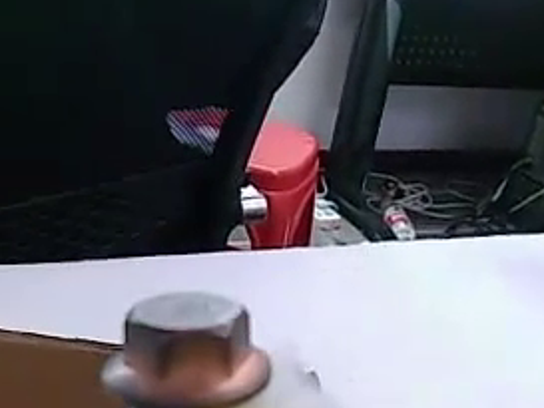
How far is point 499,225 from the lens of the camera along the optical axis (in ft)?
8.097

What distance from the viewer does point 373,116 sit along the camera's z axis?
7.839 feet

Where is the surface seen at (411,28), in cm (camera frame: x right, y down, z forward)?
(34.8, -43.8, 231.2)

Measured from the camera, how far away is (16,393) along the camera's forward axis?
339 mm

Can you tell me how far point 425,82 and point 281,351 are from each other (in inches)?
81.03

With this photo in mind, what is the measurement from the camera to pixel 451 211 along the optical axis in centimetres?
250.6

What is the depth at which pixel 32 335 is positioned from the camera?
1.098ft

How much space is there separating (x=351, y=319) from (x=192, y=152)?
0.368 meters

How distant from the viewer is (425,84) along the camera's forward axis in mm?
2426

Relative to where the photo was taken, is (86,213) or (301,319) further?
(86,213)

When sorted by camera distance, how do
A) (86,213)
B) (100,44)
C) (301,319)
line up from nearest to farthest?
(301,319) → (100,44) → (86,213)

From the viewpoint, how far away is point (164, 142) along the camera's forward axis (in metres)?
0.775

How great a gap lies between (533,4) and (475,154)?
1.674 feet

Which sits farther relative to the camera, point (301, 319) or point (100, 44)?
point (100, 44)

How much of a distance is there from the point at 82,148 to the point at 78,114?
3.7cm

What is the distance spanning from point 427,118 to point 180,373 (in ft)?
8.471

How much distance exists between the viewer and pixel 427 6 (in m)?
2.295

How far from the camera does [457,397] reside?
42.5 centimetres

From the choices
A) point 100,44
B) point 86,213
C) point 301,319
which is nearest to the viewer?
point 301,319

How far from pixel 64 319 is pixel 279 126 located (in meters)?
1.330

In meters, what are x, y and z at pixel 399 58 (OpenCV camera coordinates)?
(0.323, -0.369, 2.340)

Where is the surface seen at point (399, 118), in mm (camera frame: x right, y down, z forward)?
(361, -242, 2604)
